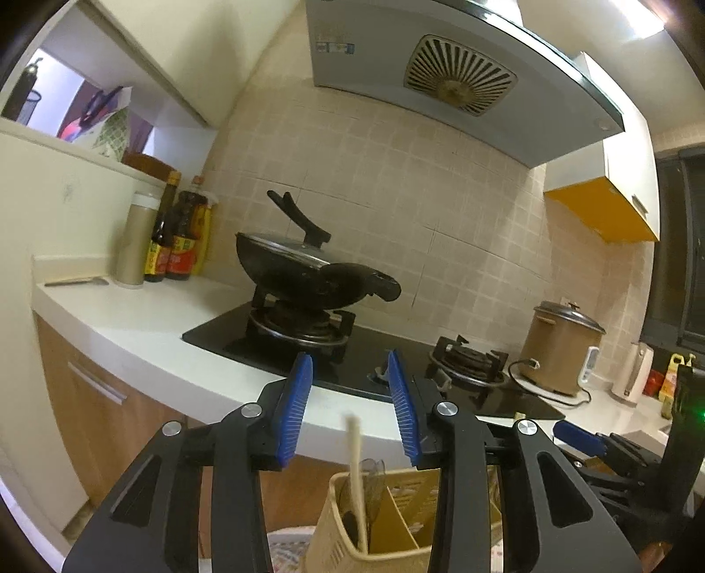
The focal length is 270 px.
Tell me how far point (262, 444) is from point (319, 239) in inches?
20.71

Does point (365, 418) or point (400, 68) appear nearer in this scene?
point (365, 418)

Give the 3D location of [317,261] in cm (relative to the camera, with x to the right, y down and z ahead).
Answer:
(-5.5, -4.8, 42.3)

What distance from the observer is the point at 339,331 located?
0.578 meters

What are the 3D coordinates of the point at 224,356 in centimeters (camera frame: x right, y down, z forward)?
(-17.6, 8.9, 33.7)

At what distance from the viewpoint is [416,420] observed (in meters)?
0.075

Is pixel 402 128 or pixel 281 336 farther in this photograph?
pixel 402 128

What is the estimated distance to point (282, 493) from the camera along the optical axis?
286mm

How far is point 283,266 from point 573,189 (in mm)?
1037

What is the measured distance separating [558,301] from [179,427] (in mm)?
1260

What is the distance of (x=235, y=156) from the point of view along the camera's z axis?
779 millimetres

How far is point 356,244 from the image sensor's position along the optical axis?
840 mm

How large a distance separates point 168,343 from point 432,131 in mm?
972

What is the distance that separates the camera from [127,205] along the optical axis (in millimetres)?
459

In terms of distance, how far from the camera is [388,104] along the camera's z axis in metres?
0.790

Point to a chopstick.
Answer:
[356, 467]

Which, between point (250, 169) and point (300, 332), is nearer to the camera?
point (300, 332)

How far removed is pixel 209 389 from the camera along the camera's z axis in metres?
0.250
